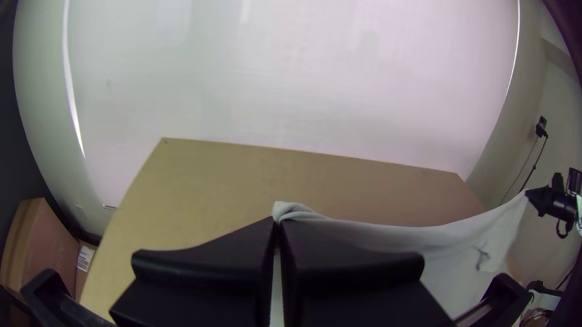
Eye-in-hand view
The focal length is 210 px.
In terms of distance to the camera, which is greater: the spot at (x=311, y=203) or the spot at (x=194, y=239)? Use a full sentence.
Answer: Between the spot at (x=194, y=239) and the spot at (x=311, y=203), the one that lies farther from the camera is the spot at (x=311, y=203).
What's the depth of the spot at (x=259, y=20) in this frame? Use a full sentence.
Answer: The spot at (x=259, y=20) has a depth from the camera of 41.1cm.
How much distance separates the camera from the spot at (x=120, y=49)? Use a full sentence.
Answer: From the lens, the spot at (x=120, y=49) is about 38.8cm away.
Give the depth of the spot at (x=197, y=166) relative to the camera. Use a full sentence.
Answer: The distance from the camera to the spot at (x=197, y=166) is 48.5cm.
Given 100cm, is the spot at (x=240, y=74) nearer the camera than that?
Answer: yes
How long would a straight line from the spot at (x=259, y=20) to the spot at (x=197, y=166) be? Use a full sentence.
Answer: Measured point to point, the spot at (x=259, y=20) and the spot at (x=197, y=166) are 38.6cm apart.
